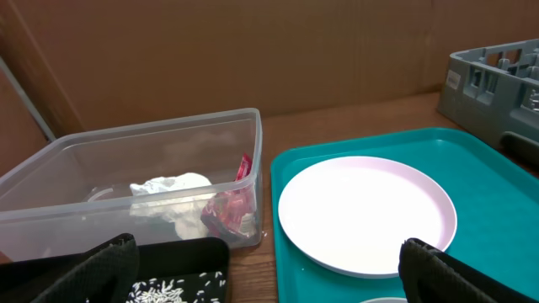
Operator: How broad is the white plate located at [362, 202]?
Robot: I'd estimate 17.9cm.
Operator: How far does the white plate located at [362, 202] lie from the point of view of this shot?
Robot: That's 33.1cm.
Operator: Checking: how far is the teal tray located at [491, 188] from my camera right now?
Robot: About 32.4cm from the camera.
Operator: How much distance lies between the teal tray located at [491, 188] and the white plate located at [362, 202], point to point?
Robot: Estimated: 15.4cm.
